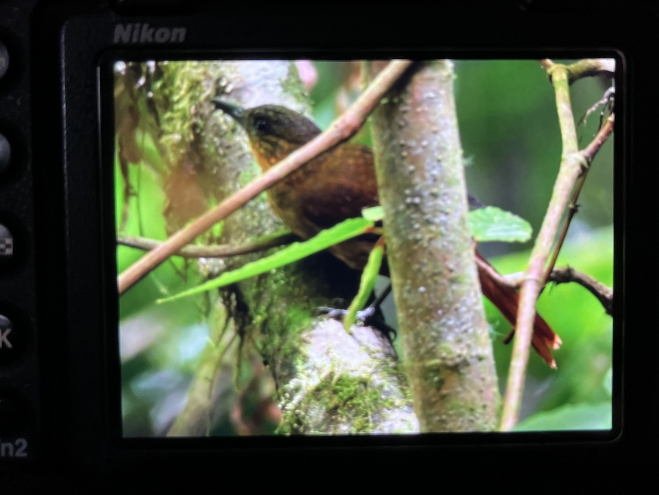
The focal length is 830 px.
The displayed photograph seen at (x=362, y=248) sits 10.9 centimeters from the camera.
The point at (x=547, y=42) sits 10.8 centimeters from the camera.
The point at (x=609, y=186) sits 11.0 centimeters from the camera.
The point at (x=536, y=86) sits 10.9 centimeters from the camera.
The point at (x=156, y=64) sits 10.8 centimeters from the camera.
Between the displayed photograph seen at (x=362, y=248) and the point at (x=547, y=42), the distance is 3.6 centimeters.
